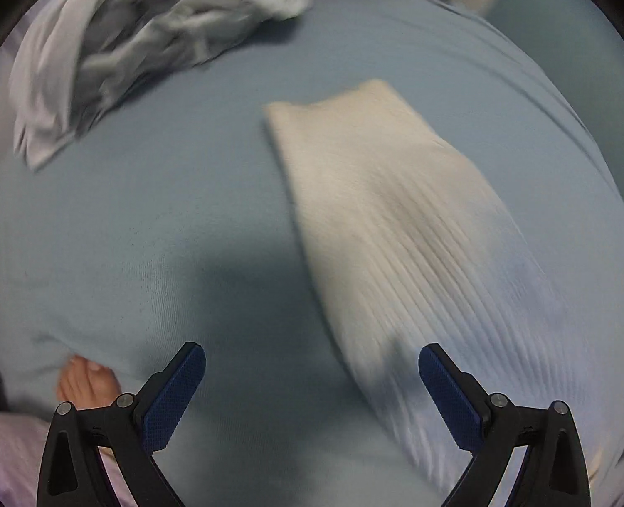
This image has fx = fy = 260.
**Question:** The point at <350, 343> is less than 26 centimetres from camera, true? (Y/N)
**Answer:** Y

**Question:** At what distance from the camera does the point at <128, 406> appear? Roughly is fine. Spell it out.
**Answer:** six centimetres

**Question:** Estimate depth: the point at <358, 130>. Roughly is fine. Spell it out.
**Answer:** fifteen centimetres

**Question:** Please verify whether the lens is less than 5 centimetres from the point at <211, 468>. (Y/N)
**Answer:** N

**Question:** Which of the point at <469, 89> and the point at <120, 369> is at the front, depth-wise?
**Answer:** the point at <120, 369>

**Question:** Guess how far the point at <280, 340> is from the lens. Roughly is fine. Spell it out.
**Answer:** thirteen centimetres

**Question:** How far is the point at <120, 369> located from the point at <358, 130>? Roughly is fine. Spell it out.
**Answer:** twenty-two centimetres

